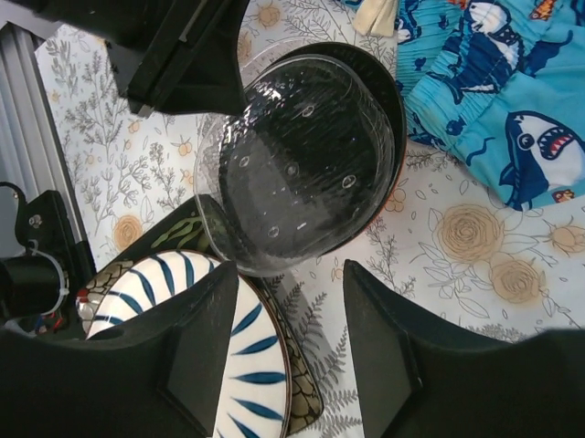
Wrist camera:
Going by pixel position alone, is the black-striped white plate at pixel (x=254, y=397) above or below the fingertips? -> In the camera image, the black-striped white plate at pixel (x=254, y=397) is below the fingertips.
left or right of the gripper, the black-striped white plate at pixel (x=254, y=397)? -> The answer is left.
